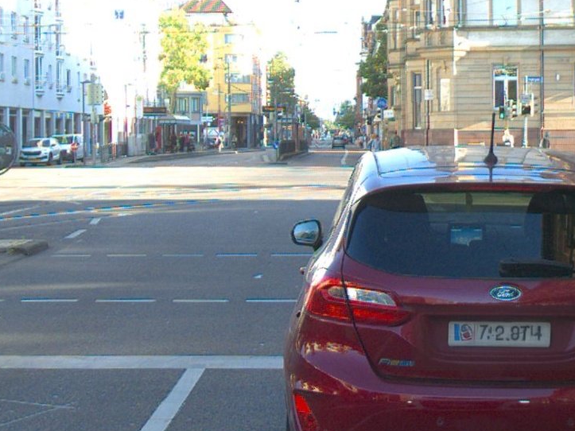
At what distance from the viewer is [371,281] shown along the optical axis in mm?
4758

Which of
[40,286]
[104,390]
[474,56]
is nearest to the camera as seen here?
[104,390]

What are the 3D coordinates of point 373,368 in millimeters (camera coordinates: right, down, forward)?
(312, 527, 4683)

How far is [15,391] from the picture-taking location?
26.4ft

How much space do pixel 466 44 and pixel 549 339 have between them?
5815 cm

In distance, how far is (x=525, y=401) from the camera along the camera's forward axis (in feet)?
15.0

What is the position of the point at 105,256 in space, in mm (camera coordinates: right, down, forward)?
(-2276, 480, 16688)

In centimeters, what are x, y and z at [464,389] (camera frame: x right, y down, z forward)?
(64, 60, 465)

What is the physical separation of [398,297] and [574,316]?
2.10ft

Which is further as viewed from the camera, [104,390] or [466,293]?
[104,390]

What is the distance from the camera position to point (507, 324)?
459 centimetres

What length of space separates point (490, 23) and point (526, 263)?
58.3 m

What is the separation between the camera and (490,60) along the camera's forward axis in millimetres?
61629

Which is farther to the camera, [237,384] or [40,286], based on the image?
[40,286]

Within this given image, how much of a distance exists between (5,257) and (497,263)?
1241cm

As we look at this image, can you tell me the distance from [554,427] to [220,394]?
140 inches

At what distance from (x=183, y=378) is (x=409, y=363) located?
403 centimetres

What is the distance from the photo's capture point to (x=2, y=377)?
852 centimetres

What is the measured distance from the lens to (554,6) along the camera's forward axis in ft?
199

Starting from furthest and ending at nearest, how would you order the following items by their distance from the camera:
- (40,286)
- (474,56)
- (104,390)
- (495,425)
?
(474,56), (40,286), (104,390), (495,425)

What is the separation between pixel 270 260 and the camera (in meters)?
15.9

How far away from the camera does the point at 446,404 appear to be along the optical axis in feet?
14.8

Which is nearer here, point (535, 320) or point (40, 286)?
point (535, 320)
